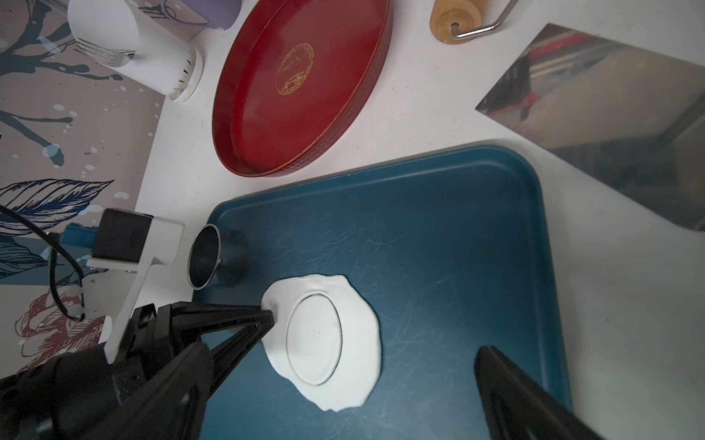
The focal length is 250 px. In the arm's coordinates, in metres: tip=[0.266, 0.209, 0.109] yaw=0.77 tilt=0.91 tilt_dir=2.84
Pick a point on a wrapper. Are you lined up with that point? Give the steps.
Wrapper: at (315, 339)
Spot straight below the gripper: (427, 332)
Offset right in the picture ≈ -0.098 m
Offset up in the picture ≈ -0.011 m
Picture right, in the arm's axes = (cos(yaw), sin(yaw)) = (cos(0.77), sin(0.77)) = (0.718, 0.696)
Picture up, in the arm's axes = (-sin(yaw), cos(yaw)) = (-0.696, 0.718)
Move = offset right × picture right + offset up × picture up = -0.098 × (0.718, 0.696) + (-0.011) × (-0.696, 0.718) = (-0.063, -0.076) m
Target = tip + move = (0.266, 0.209) + (-0.063, -0.076) = (0.203, 0.133) m
Length of the move = √((-0.063)² + (-0.076)²) = 0.099 m
Lined up (within 0.02 m)? 0.099 ≥ 0.02, so no
